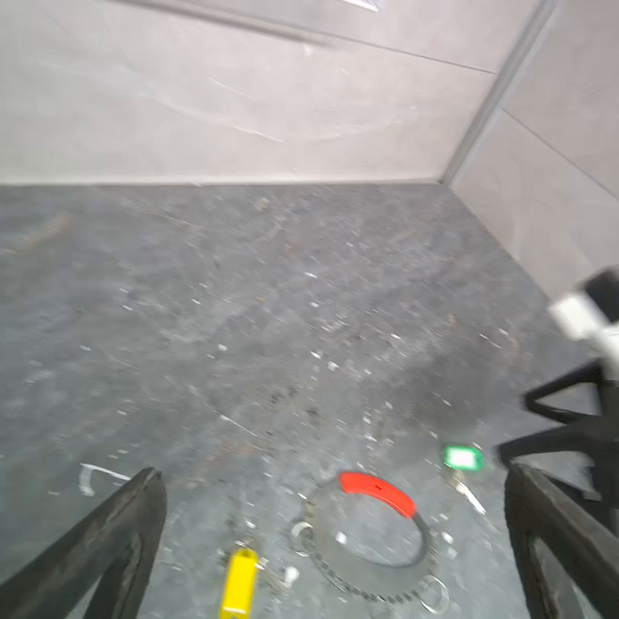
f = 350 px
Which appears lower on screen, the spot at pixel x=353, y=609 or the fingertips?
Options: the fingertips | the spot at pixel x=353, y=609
the spot at pixel x=353, y=609
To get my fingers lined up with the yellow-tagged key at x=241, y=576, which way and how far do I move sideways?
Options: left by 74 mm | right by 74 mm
left by 74 mm
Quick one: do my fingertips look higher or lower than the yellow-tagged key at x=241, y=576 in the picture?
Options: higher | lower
higher
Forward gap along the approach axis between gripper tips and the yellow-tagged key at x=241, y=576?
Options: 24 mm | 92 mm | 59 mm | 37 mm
92 mm
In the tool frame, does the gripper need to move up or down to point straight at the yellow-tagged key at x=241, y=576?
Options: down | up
down
